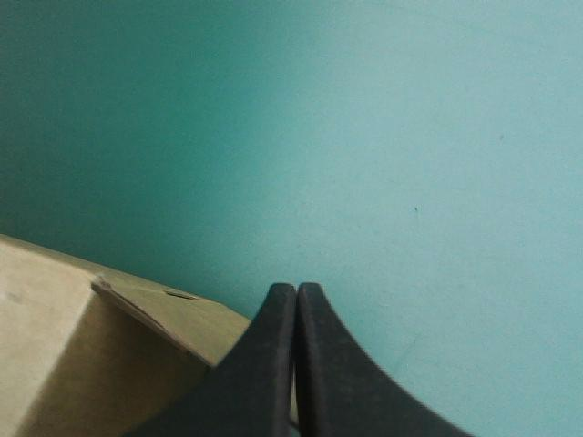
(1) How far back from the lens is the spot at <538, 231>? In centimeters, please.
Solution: 33.1
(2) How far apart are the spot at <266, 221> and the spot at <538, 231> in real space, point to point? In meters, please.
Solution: 0.200
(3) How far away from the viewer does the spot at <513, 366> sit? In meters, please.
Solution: 0.310
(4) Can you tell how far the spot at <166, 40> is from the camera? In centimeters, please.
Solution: 38.6
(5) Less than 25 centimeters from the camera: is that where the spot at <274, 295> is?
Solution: yes
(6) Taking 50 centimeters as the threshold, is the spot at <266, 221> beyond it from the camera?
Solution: no
